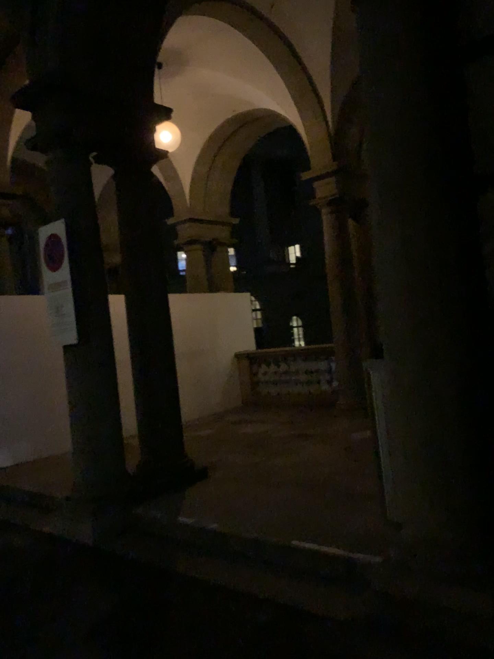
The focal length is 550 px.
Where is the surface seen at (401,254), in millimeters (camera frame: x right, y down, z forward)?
(727, -315, 2574)

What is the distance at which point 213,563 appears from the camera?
3551 mm

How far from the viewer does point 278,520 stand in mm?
3771

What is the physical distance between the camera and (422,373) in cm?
256

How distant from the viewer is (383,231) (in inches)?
103

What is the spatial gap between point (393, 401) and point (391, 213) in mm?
898

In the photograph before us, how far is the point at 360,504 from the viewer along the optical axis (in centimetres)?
388

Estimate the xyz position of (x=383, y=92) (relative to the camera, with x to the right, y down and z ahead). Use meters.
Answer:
(0.65, -1.09, 2.61)

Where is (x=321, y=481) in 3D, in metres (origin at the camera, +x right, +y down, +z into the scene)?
(0.62, 1.29, 4.48)

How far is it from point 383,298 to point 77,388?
2.85 m

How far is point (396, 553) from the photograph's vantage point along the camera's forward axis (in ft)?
8.65

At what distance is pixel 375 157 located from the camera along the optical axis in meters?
2.68

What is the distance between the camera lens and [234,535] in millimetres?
3738

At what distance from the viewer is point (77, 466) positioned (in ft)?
14.7
